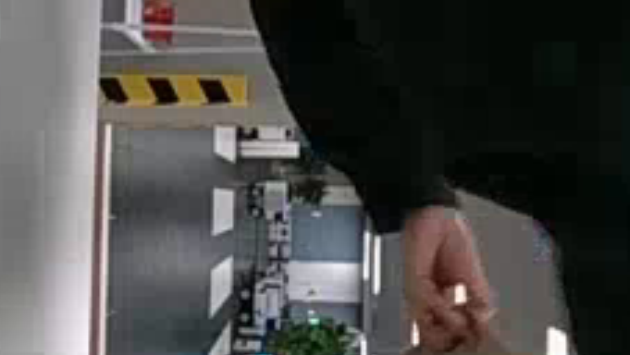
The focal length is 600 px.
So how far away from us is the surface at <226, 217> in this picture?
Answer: about 7.8 meters
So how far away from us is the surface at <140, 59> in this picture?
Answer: about 2.1 meters
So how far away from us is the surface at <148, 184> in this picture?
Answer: about 3.9 meters
